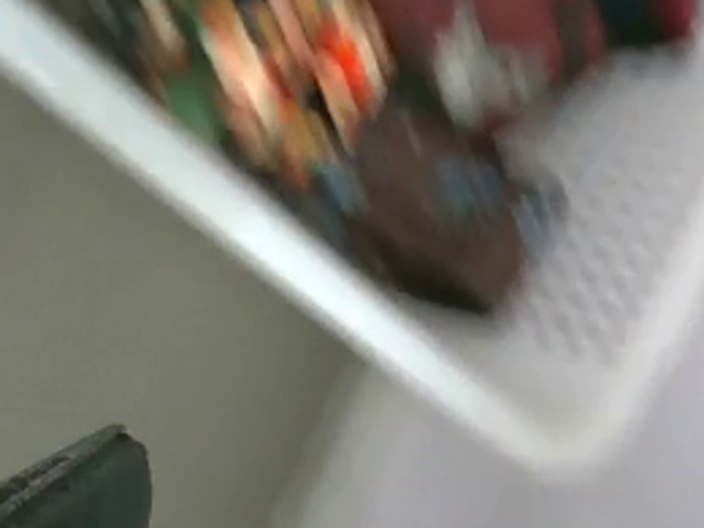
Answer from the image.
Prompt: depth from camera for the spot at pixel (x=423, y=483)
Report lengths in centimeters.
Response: 40.4 cm

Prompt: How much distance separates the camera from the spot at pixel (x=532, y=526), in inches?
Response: 14.1 in

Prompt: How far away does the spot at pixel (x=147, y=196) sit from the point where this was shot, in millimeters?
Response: 367 mm

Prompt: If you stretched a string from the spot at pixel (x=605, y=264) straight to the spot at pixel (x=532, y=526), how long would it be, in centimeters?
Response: 9.4 cm

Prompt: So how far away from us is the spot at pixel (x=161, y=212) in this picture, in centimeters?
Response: 37.0 cm

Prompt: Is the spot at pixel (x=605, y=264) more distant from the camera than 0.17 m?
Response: Yes

